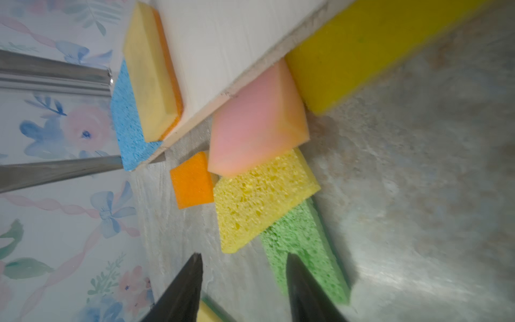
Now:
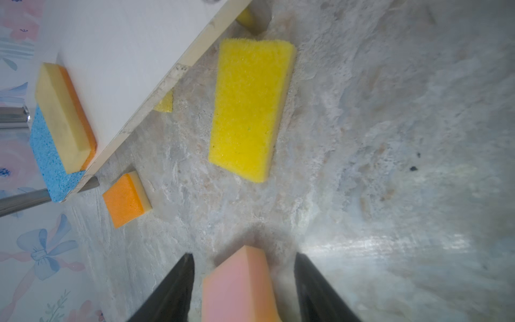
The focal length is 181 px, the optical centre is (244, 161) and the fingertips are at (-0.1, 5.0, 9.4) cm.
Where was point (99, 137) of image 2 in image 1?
[187, 101]
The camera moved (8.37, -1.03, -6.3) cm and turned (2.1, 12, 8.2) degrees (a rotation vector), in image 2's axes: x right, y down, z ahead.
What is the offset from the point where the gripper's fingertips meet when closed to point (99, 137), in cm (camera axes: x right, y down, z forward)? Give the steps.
Same point in image 1: (187, 101)
Lens distortion: small
Corrected for the turn = (187, 101) rotated by (-2.1, -12, -8.2) degrees = (134, 115)
Shift in x = 134 - 99 = 35 px
Pixels from centre = 134 - 244 = -110 px
Depth = (focal length · move right - pixels from centre · move ahead) / shift = (181 · 8.37 - (-110) · (-6.3)) / 35 = (1514.97 - 693) / 35 = 821.97 / 35 = 23.5 cm
Right of the camera ≈ -18.9 cm
Down from the camera ≈ -2.8 cm
From the fingertips = (right, down, depth) - fingertips = (-18.9, -2.8, 23.5) - (-0.1, 5.0, 9.4) = (-18.8, -7.8, 14.1) cm
Between the fingers? no
